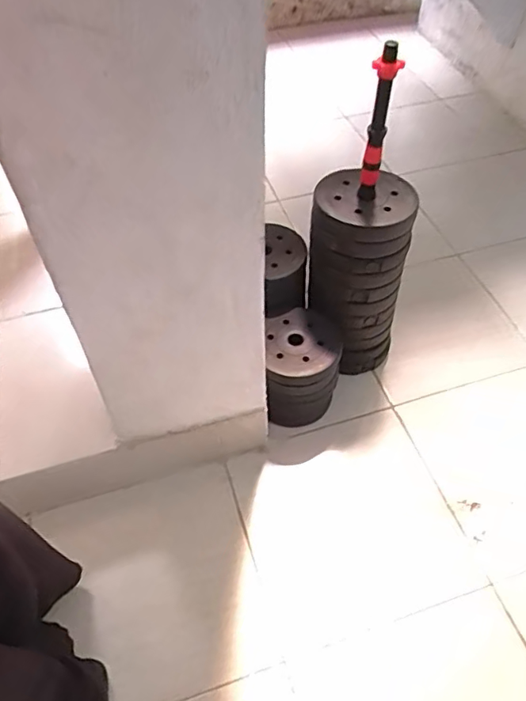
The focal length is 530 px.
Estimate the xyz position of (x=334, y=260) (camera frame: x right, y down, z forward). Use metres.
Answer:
(0.145, -0.182, 1.065)

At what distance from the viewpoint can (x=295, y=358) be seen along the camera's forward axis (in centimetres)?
107.4

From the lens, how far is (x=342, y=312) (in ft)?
3.778

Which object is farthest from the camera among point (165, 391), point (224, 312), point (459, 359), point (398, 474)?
point (459, 359)

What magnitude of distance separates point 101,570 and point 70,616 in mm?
90

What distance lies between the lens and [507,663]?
3.003ft

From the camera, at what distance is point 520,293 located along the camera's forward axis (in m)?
1.507

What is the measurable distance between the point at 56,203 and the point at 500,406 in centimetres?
105.1

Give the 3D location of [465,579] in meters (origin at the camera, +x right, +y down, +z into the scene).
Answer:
(0.388, 0.440, 1.009)

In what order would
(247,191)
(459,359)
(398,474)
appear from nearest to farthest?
(247,191) → (398,474) → (459,359)

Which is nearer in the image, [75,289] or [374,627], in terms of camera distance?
[75,289]

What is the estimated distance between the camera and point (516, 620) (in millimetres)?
953

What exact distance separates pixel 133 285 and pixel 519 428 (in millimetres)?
931

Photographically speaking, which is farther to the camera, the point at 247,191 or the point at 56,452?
the point at 56,452

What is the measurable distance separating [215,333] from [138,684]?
0.605m

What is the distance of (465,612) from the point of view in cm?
97.5

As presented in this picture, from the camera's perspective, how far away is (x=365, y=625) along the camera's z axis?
100.1cm

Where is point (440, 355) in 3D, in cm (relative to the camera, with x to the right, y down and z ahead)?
(46.8, 1.4, 139.2)

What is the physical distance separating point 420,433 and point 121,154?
899mm

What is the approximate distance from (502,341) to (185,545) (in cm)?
94.1

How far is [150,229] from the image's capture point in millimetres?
652

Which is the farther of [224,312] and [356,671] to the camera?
[356,671]

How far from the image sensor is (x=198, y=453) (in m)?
1.096
